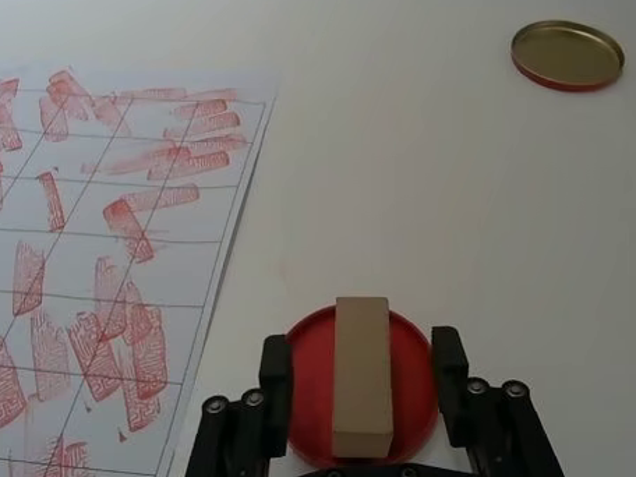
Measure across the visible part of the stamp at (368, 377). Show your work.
Actual size ≈ 1.7 cm
Edge pixels: (334, 377), (391, 377)
Size in the image = 391 − 334 = 57 px
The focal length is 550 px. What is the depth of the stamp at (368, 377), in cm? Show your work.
Distance = focal length × actual size ÷ size in the image = 550 × 1.7 ÷ 57 = 16.4 cm
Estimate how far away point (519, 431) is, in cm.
13.9
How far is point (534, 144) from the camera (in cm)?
29.5
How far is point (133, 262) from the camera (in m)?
0.25
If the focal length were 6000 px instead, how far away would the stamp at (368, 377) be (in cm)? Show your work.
Distance = focal length × actual size ÷ size in the image = 6000 × 1.7 ÷ 57 = 178.9 cm
